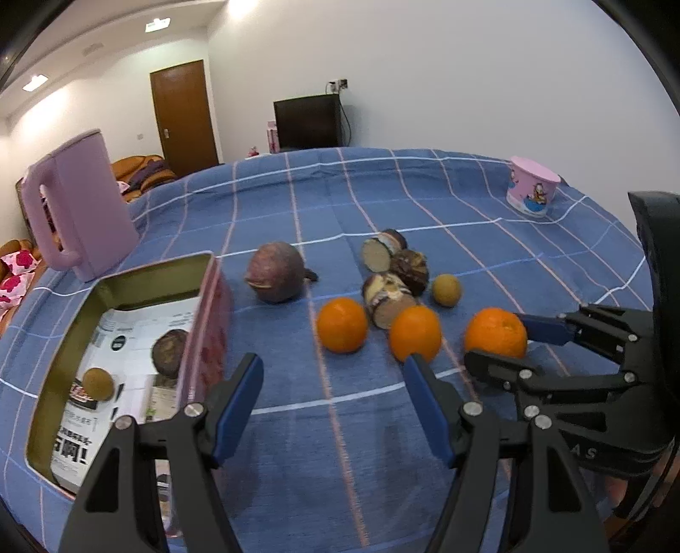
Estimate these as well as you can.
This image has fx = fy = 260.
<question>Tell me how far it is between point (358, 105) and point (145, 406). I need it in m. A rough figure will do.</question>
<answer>about 1.74 m</answer>
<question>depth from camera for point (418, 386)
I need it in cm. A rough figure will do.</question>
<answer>about 10 cm</answer>
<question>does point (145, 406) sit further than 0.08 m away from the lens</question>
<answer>yes</answer>
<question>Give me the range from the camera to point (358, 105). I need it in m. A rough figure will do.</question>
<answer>about 1.32 m</answer>
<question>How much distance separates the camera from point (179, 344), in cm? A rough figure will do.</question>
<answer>about 15 cm</answer>
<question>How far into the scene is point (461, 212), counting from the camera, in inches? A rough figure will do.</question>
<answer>about 13 in</answer>
